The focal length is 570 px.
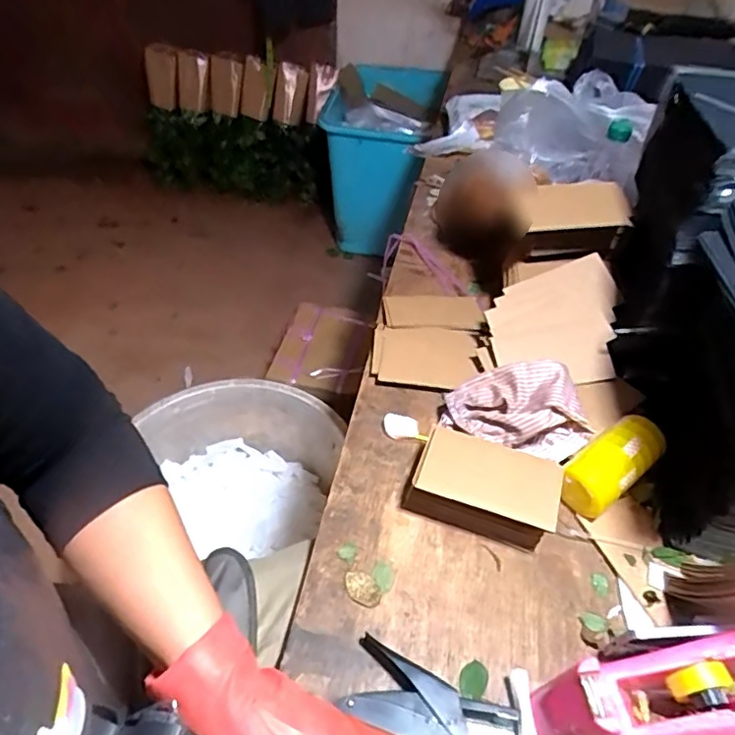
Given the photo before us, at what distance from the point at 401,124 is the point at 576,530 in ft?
6.269

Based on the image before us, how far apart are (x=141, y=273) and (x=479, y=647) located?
2.223 m

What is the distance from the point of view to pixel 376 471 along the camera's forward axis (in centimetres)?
64.8

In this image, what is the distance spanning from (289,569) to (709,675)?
1.251 feet

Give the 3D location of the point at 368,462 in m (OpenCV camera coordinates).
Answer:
(0.002, 0.111, 0.659)

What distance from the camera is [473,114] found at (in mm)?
1233

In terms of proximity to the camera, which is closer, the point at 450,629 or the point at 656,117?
the point at 450,629

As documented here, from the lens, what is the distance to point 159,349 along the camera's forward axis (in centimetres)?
206.5

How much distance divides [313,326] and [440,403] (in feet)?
3.061

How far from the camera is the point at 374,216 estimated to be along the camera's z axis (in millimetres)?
2090

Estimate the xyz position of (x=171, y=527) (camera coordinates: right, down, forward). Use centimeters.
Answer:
(-13.5, 11.0, 39.0)

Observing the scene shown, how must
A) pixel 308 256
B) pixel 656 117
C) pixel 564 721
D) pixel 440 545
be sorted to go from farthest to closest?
pixel 308 256, pixel 656 117, pixel 440 545, pixel 564 721

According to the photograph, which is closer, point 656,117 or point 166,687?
point 166,687

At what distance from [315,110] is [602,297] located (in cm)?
217.4

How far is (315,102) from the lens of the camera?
101.89 inches

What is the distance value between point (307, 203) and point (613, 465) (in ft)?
7.533

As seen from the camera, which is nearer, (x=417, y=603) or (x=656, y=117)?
(x=417, y=603)

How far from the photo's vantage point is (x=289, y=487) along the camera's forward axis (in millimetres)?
1371

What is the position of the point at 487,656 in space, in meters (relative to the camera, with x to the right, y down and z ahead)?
(0.109, 0.262, 0.512)

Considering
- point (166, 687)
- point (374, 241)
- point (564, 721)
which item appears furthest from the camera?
point (374, 241)

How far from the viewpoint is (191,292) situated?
2339 millimetres

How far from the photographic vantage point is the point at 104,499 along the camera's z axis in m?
0.368

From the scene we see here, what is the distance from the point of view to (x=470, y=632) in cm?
52.7
